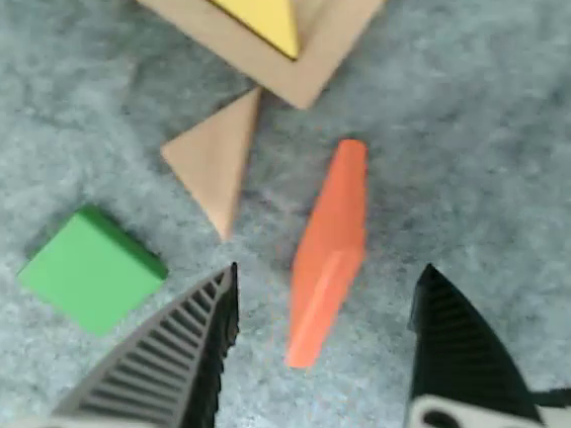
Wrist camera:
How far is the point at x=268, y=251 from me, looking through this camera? 6.0 inches.
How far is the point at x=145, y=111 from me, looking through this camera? 5.2 inches.
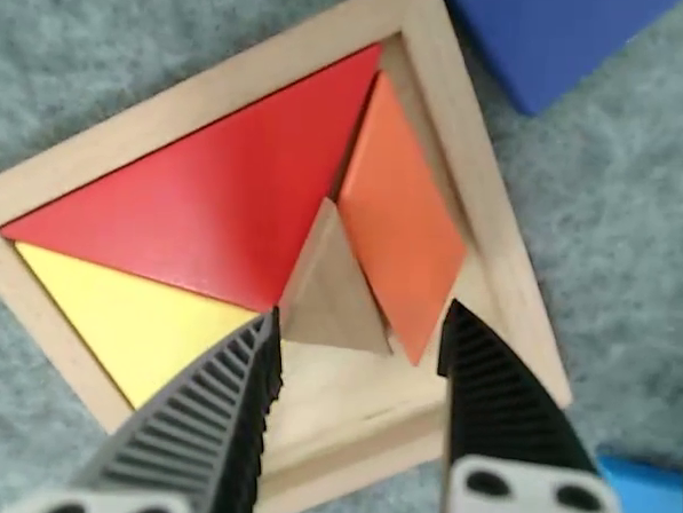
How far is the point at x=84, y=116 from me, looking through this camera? 4.3 inches.
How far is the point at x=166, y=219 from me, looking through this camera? 4.5 inches.
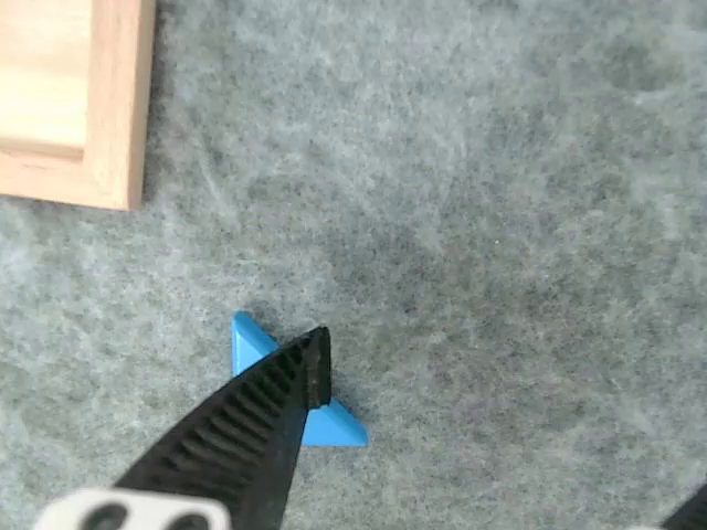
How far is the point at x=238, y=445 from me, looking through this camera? 3.4 inches.
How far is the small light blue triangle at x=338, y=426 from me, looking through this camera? 5.4 inches.
